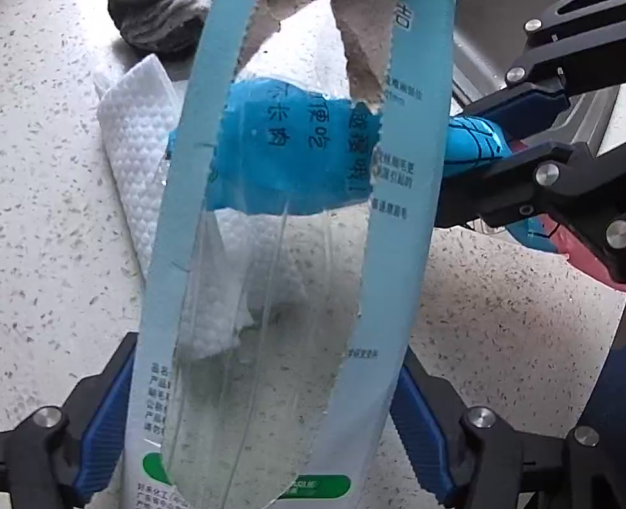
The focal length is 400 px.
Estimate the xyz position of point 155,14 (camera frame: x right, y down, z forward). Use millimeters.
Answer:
(-57, -91, 120)

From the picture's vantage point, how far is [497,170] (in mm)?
102

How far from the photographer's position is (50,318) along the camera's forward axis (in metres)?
0.106

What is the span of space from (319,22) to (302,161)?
0.134 m

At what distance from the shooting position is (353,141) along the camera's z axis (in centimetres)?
9.3

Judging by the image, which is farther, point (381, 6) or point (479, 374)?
point (479, 374)

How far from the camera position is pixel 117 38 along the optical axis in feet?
0.463

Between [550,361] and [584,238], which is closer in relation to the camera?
[584,238]

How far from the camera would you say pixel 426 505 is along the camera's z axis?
0.424 ft

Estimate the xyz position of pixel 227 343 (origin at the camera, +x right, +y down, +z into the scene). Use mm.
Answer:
(-18, 20, 83)

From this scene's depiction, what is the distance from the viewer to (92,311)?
0.365ft

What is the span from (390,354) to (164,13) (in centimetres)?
13.7

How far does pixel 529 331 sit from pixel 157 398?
16.5 cm

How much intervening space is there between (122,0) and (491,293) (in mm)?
202

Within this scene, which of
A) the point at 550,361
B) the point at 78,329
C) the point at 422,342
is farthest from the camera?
the point at 550,361

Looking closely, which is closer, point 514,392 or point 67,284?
point 67,284

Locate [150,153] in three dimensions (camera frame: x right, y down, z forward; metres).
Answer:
(-0.053, -0.034, 0.120)

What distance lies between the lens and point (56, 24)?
0.436ft

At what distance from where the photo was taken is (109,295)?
0.376 feet

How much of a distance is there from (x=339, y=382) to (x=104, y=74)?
146 mm

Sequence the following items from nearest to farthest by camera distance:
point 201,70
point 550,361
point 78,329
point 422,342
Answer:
point 201,70
point 78,329
point 422,342
point 550,361

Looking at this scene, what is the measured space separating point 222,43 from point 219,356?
0.070 metres

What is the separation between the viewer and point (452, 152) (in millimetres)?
101
